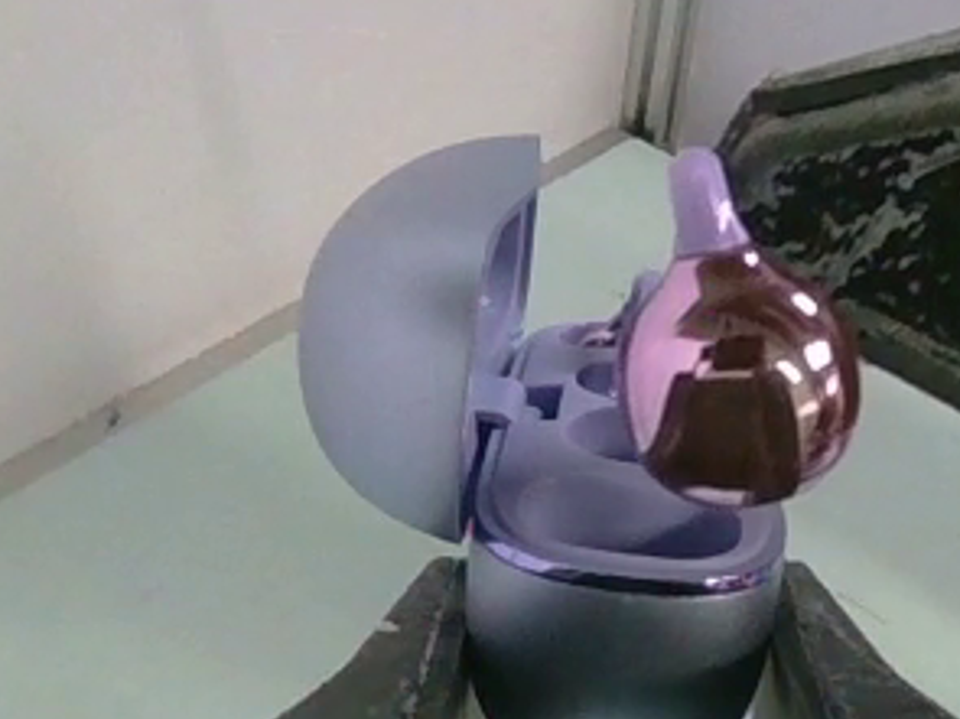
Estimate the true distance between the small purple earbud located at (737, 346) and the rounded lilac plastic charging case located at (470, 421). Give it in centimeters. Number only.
2.5

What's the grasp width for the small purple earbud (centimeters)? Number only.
1.7

